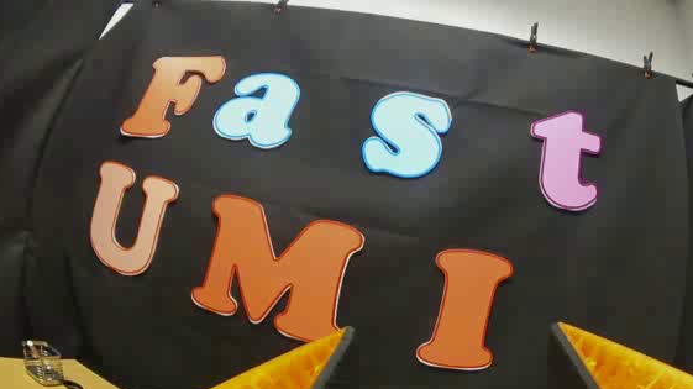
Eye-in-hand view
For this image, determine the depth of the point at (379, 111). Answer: ~32.5 in
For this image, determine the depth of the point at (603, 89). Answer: ~31.3 in
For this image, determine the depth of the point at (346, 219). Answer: ~30.3 in
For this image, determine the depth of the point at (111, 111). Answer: ~37.3 in
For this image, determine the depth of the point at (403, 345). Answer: ~27.1 in
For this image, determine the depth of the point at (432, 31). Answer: ~34.6 in
